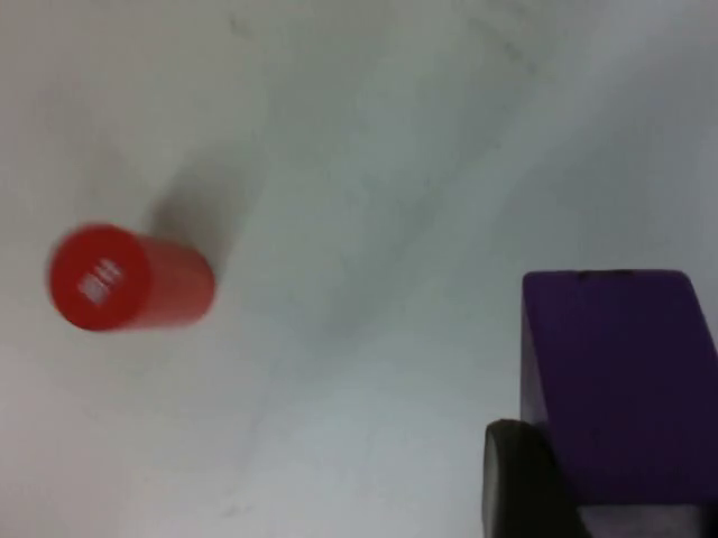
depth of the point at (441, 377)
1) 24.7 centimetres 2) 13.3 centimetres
1)
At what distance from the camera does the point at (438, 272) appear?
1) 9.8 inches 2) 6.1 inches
1)
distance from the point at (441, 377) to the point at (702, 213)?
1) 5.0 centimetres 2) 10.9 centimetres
2)
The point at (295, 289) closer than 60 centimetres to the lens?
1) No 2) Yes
2)
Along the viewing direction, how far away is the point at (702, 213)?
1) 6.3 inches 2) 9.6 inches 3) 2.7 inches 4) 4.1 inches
2)
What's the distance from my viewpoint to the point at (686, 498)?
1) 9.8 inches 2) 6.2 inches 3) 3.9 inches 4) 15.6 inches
3)
